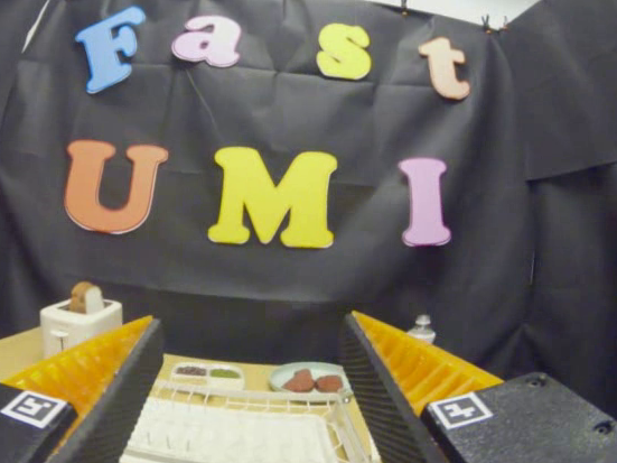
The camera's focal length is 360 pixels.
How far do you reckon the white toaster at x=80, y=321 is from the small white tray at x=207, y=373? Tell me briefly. Best guess: 31.5 centimetres.
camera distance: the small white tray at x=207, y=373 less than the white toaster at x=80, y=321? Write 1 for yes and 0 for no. 0
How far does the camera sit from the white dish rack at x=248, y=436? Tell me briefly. It's about 45.8 centimetres away.
